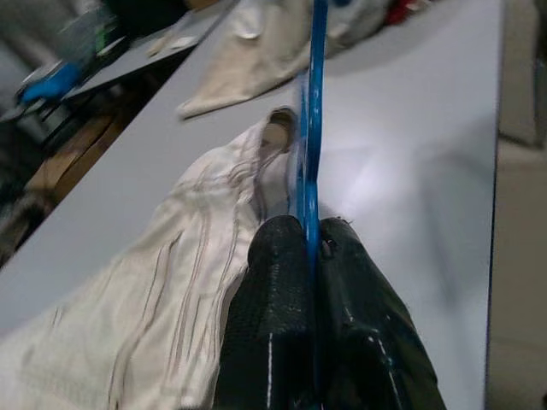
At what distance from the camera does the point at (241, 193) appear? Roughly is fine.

The depth is 31 centimetres.

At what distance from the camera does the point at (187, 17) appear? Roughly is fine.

The depth is 116 centimetres.

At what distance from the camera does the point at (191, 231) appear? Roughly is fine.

The depth is 34 centimetres.

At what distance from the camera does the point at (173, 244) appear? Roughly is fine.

The depth is 33 centimetres.

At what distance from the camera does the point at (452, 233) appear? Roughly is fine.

The depth is 26 centimetres.

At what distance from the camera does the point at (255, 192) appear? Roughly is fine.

The depth is 30 centimetres.

